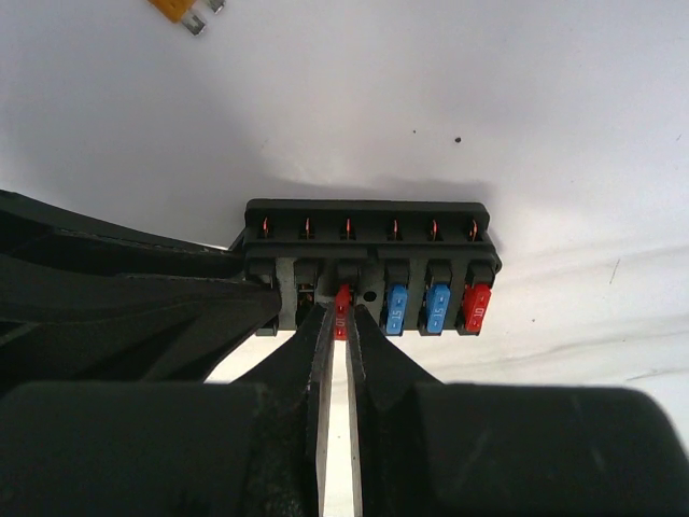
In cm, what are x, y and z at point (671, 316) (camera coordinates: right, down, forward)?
(16.1, 2.7, 20.8)

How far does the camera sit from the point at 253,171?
0.157m

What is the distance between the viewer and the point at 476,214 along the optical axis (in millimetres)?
162

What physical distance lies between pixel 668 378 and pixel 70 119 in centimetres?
31.2

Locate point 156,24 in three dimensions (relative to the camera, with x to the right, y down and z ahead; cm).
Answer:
(-5.9, -7.3, 12.9)

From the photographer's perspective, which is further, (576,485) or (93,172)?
(93,172)

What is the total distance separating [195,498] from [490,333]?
19.7 centimetres

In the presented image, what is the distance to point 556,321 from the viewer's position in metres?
0.207

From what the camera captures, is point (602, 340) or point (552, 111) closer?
point (552, 111)

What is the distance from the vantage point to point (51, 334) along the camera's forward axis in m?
0.087

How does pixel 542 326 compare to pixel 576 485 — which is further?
pixel 542 326

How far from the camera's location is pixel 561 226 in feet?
0.577

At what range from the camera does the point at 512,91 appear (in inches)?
5.67

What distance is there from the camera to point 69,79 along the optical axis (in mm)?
137

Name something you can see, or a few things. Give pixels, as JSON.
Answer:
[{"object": "small red fuse", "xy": [341, 309]}]

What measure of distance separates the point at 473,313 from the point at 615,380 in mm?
142

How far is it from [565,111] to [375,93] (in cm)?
6.8

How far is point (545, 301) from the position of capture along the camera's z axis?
7.82 inches
